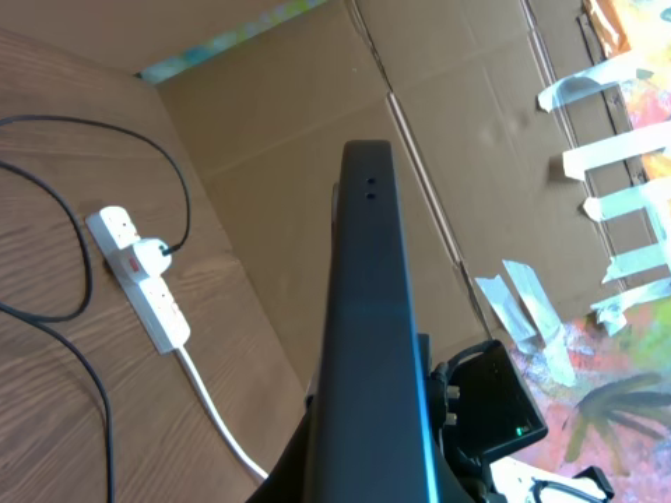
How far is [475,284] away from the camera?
975mm

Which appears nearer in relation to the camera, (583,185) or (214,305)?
(214,305)

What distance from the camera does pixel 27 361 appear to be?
0.449m

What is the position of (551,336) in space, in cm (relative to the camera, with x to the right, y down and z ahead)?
(48.4, 18.9, 97.9)

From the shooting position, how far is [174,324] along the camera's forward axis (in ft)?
2.115

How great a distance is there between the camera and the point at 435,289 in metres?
0.988

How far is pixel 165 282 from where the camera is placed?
717mm

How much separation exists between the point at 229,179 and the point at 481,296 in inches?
23.89

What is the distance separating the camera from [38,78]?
25.07 inches

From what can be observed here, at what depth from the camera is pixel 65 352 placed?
0.491m

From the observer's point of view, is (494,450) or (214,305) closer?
(494,450)

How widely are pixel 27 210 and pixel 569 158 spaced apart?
916 millimetres

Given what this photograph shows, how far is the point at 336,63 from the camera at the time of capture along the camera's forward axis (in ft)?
3.033

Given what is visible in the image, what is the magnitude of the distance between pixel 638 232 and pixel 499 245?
296mm

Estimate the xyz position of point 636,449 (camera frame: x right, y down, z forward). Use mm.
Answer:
(709, 466, 1005)

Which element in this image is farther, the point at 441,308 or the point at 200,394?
the point at 441,308

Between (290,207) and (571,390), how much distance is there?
2.493 ft

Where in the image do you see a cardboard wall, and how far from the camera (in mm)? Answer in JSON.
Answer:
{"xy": [455, 154], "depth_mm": 928}
